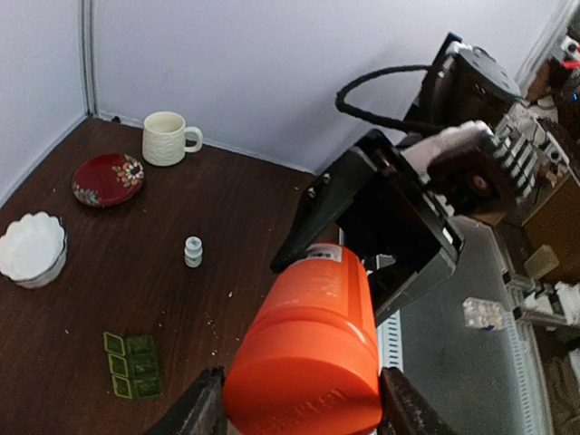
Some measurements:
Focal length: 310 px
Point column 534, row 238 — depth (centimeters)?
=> 235.8 cm from the camera.
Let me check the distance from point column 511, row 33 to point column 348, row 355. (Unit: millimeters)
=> They're about 739 mm apart.
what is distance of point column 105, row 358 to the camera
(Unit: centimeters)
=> I'd say 34.7 cm.
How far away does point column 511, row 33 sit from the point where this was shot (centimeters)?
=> Maybe 45.7 cm.
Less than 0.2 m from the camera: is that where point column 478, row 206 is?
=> yep
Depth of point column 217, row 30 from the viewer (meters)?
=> 0.554 m.
